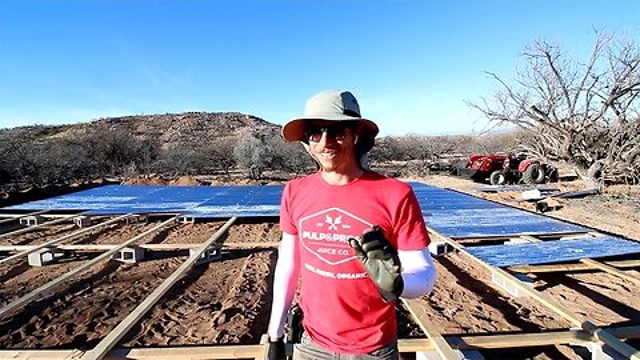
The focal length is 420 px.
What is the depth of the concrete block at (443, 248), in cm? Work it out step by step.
Endpoints: (429, 250), (454, 248)
Real size ≈ 32.6 cm
Size in pixels = √((454 − 429)² + (250 − 248)²) = 25 px
Depth = focal length × real size ÷ size in pixels = 420 × 32.6 ÷ 25 = 547.7 cm
